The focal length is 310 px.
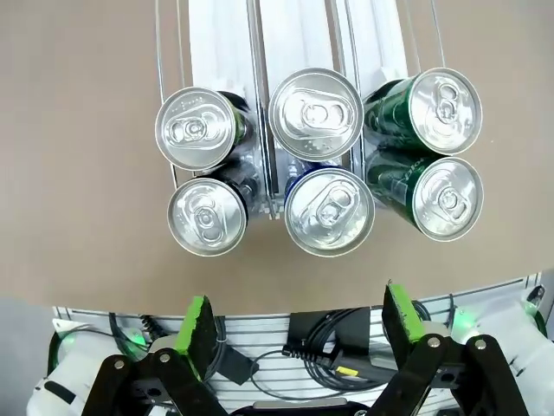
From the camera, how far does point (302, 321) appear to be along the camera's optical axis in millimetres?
502

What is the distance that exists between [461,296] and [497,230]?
9.41 inches

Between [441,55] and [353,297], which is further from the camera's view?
[353,297]

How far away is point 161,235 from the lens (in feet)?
1.093

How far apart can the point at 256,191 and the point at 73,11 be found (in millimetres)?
325

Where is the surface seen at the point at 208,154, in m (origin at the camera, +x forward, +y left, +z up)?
(0.184, 0.041, 0.034)

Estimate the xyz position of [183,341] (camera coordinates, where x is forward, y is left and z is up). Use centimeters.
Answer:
(11.0, 3.6, -5.0)

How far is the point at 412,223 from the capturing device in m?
0.182

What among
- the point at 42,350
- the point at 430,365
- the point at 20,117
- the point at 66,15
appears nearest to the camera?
the point at 430,365

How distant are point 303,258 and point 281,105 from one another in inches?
8.00

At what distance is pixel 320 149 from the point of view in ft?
0.540

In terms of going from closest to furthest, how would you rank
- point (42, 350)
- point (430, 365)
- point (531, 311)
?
1. point (430, 365)
2. point (531, 311)
3. point (42, 350)

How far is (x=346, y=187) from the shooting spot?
0.170m

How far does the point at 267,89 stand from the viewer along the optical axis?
285 millimetres

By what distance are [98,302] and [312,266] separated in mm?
284

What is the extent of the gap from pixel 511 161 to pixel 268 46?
0.304m

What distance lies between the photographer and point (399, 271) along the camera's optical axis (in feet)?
1.094

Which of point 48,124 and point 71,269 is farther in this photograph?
point 71,269

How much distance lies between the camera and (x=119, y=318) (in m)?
0.519

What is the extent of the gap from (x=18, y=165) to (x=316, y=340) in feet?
1.753

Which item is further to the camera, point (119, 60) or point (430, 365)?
point (119, 60)

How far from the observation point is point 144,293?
1.155ft

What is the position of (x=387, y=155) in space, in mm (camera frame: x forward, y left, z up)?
(245, -91, 46)
